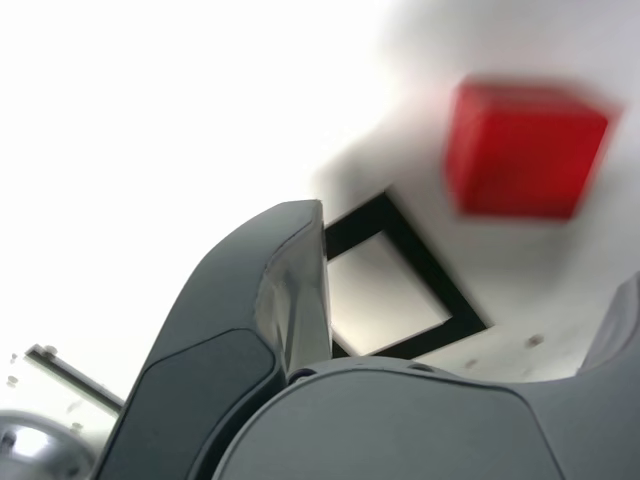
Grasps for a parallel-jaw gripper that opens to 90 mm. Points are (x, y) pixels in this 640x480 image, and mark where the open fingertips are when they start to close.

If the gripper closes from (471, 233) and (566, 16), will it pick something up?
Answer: Yes

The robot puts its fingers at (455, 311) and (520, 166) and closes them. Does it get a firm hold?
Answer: No

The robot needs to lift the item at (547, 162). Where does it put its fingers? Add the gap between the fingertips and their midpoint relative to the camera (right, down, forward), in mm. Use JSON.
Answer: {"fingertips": [[404, 164], [616, 120]], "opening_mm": 76, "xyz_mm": [71, -37, 148]}

